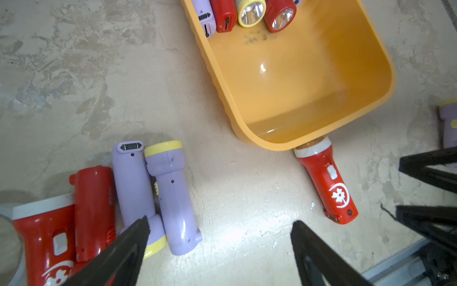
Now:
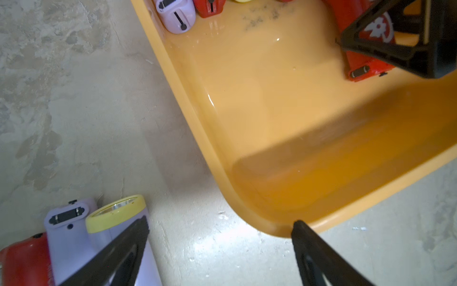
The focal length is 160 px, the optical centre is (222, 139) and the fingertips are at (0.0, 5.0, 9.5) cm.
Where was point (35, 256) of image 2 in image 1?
[99, 180]
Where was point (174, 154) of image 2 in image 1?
[199, 118]
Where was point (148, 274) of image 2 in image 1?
[183, 196]
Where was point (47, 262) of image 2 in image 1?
[109, 183]
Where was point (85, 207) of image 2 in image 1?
[141, 144]
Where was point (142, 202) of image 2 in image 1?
[180, 144]
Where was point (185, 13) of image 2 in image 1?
[211, 26]
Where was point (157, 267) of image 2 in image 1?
[188, 195]
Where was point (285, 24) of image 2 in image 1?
[270, 44]
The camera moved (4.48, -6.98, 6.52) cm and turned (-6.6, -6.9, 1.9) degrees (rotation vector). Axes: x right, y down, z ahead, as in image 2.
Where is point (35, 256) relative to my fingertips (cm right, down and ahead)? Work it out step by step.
Same point in image 1: (99, 180)
Lens distortion: small
Corrected for the turn = (99, 180) rotated by (6.6, 6.9, -1.9) degrees = (130, 162)
Disparity in x = 130 − 35 = 95 px
Pixels from centre = 130 − 222 = -92 px
Depth = (focal length × move right − pixels from centre × move ahead) / disparity = (160 × 4.48 − (-92) × 6.52) / 95 = (716.8 − (-599.84)) / 95 = 1316.64 / 95 = 13.9 cm
Right of the camera ≈ -16.2 cm
Down from the camera ≈ 9.7 cm
Offset = (right, down, depth) − fingertips = (-16.2, 9.7, 13.9) − (0.0, 5.0, 9.5) = (-16.2, 4.7, 4.4) cm
Between the fingers? no
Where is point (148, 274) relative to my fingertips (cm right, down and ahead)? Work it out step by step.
Same point in image 1: (183, 196)
Lens distortion: small
Corrected for the turn = (183, 196) rotated by (6.6, 6.9, -1.9) degrees = (205, 176)
Disparity in y = 176 − 274 = -98 px
Pixels from centre = 176 − 139 = 37 px
Depth = (focal length × move down − pixels from centre × move ahead) / disparity = (160 × (-6.98) − 37 × 6.52) / (-98) = (-1116.8 − 241.24) / (-98) = -1358.04 / (-98) = 13.9 cm
Right of the camera ≈ -6.3 cm
Down from the camera ≈ 11.0 cm
Offset = (right, down, depth) − fingertips = (-6.3, 11.0, 13.9) − (0.0, 5.0, 9.5) = (-6.3, 6.0, 4.4) cm
Between the fingers? no
